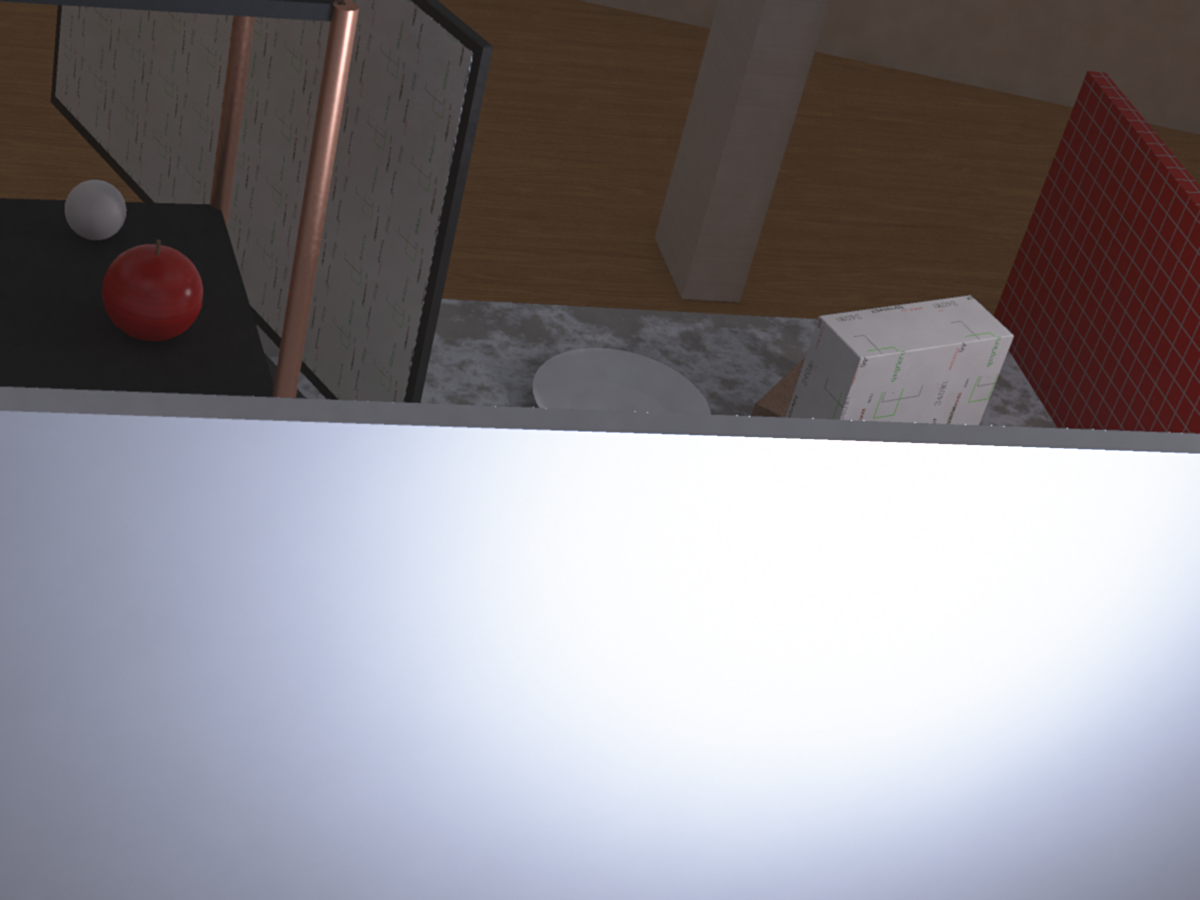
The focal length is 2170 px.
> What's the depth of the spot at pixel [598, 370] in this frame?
Roughly 6.4 feet.
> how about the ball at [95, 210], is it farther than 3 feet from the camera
yes
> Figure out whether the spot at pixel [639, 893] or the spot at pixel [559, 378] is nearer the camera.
The spot at pixel [639, 893] is closer.
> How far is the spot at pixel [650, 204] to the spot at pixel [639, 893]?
The distance is about 7.9 feet.
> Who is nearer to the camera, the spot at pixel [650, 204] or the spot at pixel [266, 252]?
It's the spot at pixel [266, 252].
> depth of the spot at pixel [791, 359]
Approximately 6.8 feet.
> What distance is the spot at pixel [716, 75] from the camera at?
Close to 11.0 feet.
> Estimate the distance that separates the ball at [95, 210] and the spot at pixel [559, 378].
Approximately 2.0 feet.
